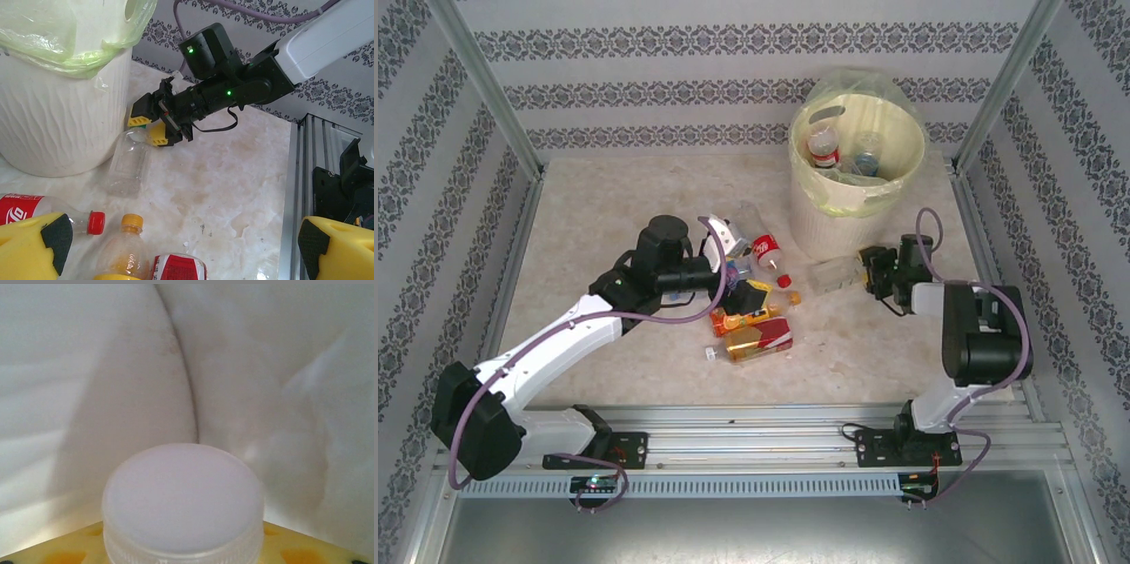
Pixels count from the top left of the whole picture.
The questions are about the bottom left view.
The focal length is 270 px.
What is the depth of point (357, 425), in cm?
6.9
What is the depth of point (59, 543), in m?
0.073
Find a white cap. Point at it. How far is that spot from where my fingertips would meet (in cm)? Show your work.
Where the fingertips would meet: at (183, 532), depth ≈ 9.3 cm
White cap: at (183, 513), depth ≈ 6.3 cm
Forward = object depth − fingertip depth = 6.3 − 9.3 = -3.0 cm
Right of the fingertips ≈ 0.0 cm
Down from the fingertips ≈ -1.6 cm
Distance = √(forward² + right² + down²) = √((-3.0)² + 0.0² + (-1.6)²) = 3.4 cm
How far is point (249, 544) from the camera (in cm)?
6.3
